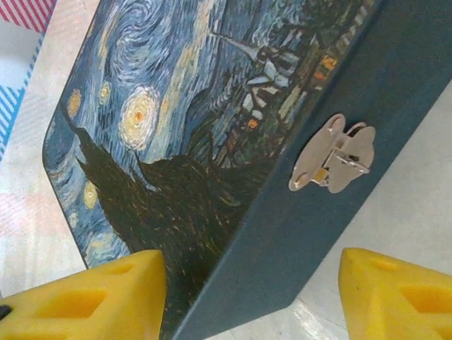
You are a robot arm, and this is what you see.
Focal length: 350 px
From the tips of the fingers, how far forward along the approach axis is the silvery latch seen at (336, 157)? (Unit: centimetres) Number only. 1.6
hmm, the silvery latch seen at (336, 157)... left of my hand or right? right
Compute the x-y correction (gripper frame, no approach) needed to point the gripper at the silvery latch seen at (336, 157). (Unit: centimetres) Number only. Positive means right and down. [2.4, -2.5]
